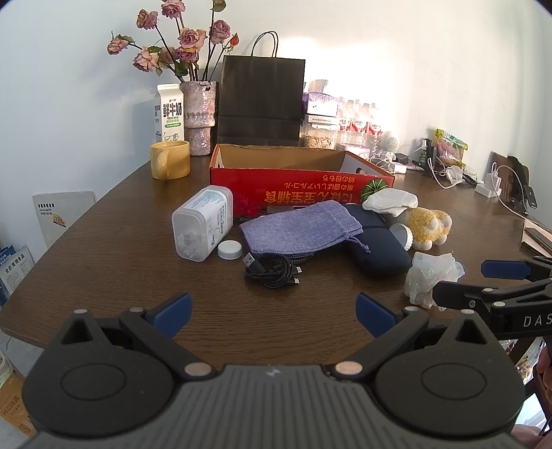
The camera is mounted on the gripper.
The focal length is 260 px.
the navy case at column 376, row 249 depth estimate = 286 millimeters
nearer the camera, the yellow mug at column 170, row 160 or the white cap at column 229, row 249 = the white cap
the yellow mug at column 170, row 160–the open red cardboard box at column 293, row 181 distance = 293 millimeters
